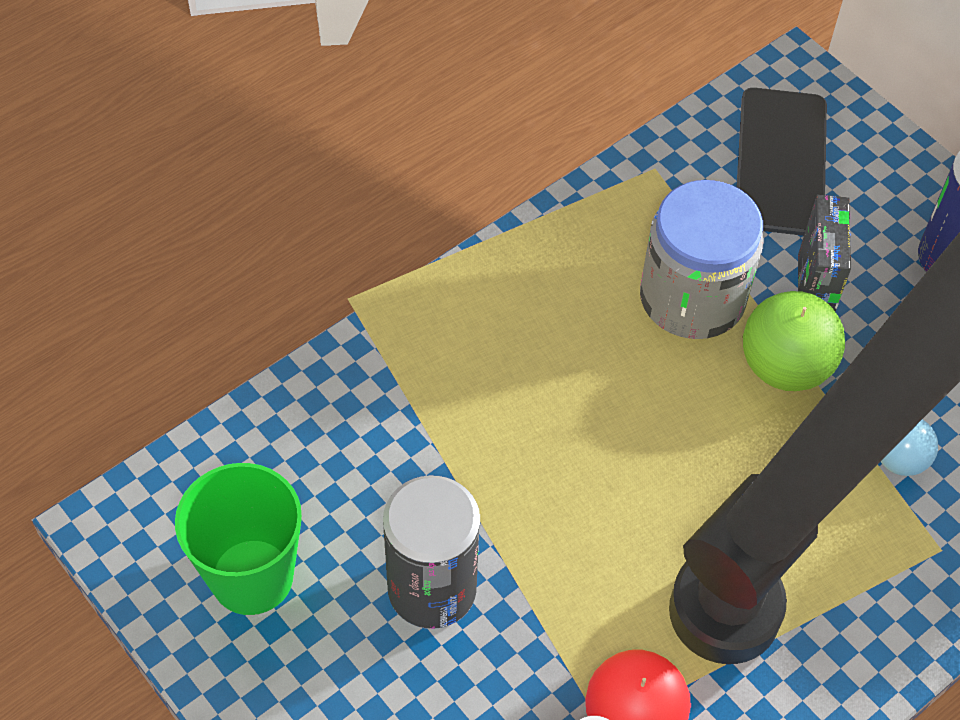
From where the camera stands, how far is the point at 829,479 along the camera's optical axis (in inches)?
37.04

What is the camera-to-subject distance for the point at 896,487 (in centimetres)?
127.1

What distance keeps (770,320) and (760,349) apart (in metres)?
0.024

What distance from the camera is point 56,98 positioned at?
2.420 metres

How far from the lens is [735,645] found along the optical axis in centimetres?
116.2

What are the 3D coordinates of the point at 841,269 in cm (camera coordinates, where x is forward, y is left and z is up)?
(128.0, -28.3, 7.1)

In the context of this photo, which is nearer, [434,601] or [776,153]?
[434,601]

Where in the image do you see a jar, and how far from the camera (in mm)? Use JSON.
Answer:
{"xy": [701, 259], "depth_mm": 1250}

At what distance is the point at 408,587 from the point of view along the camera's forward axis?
1.144m

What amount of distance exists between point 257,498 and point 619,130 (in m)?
1.349

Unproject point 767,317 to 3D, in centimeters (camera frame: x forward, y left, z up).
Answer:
(127.3, -22.4, 3.3)

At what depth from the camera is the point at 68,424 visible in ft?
6.979

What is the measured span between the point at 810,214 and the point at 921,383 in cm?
59.9

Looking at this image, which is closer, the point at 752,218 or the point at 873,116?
the point at 752,218

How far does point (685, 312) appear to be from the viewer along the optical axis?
130.4cm

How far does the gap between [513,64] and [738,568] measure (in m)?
1.527

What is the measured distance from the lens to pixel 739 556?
106.7 centimetres

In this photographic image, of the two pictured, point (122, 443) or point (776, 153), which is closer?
point (776, 153)

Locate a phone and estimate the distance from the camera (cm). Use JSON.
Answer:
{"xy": [782, 155], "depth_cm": 143.4}
